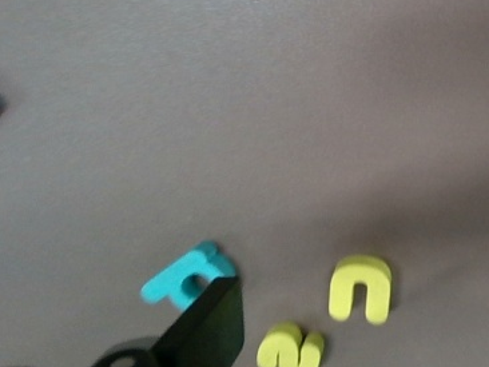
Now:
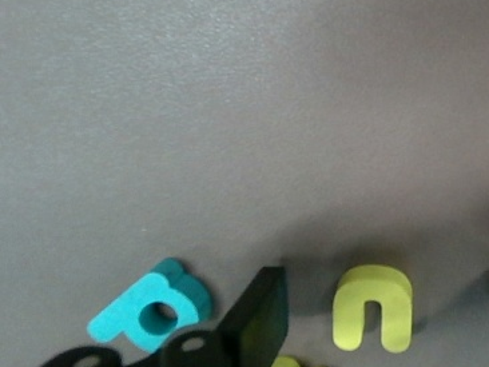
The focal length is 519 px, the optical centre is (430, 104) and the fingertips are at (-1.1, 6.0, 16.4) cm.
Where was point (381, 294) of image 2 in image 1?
[367, 278]
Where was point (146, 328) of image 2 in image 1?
[185, 294]
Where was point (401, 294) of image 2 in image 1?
[382, 279]
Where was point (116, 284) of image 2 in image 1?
[166, 258]
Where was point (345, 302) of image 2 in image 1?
[339, 282]
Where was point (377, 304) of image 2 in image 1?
[364, 286]
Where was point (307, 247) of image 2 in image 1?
[314, 236]
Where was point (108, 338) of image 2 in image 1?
[156, 299]
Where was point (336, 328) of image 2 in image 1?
[331, 303]
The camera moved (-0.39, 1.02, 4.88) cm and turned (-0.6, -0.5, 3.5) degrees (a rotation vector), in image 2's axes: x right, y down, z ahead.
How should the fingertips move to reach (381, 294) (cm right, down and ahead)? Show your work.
Same point in image 1: (367, 278)
Lens distortion: small
With the camera's turn undone = (367, 278) rotated by (0.6, 0.5, -3.5) degrees = (382, 275)
Parallax in y = 275 - 294 = -19 px
Pixels from centre = 275 - 104 = 171 px
Depth = (focal length × move down - pixels from centre × move ahead) / parallax = (519 × 1.02 - 171 × 4.88) / (-19) = (529.38 - 834.48) / (-19) = -305.1 / (-19) = 16.1 cm
Right of the camera = (x - centre x) × depth / focal length = (381 - 430) × 16.1 / 519 = -1.5 cm
Down from the camera = (y - centre y) × depth / focal length = (294 - 104) × 16.1 / 519 = 5.9 cm
From the fingertips = (right, down, depth) - fingertips = (-1.5, 5.9, 16.1) - (-1.1, 6.0, 16.4) = (-0.4, -0.1, -0.3) cm
Between the fingers? yes
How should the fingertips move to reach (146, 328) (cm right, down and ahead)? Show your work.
Same point in image 1: (185, 294)
Lens distortion: small
With the camera's turn undone = (185, 294) rotated by (0.6, 0.5, -3.5) degrees = (203, 301)
Parallax in x = 203 - 146 = 57 px
Pixels from centre = 203 - 430 = -227 px
Depth = (focal length × move right - pixels from centre × move ahead) / parallax = (519 × (-0.39) - (-227) × 4.88) / 57 = (-202.41 - (-1107.76)) / 57 = 905.35 / 57 = 15.9 cm
Right of the camera ≈ -8.8 cm
Down from the camera ≈ 7.0 cm
From the fingertips = (right, down, depth) - fingertips = (-8.8, 7.0, 15.9) - (-1.1, 6.0, 16.4) = (-7.7, 1.0, -0.5) cm
Between the fingers? no
